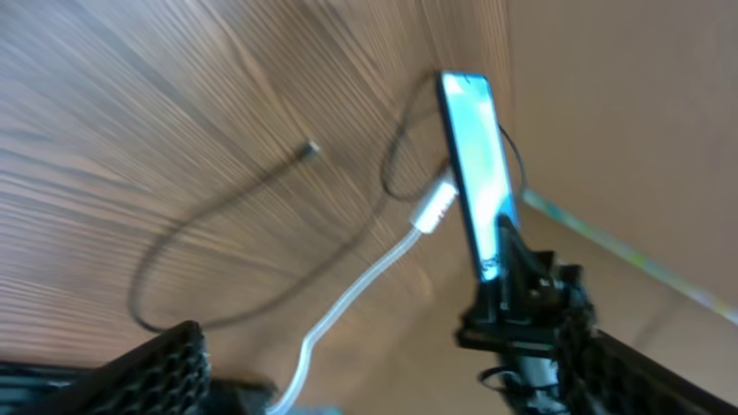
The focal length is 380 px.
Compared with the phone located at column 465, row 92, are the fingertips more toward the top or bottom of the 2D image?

bottom

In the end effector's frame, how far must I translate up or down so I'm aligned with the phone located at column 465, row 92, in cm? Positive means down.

-2.6

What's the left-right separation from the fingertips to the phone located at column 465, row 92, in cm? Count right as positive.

+7.2

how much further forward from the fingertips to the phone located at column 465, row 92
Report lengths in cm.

22.0

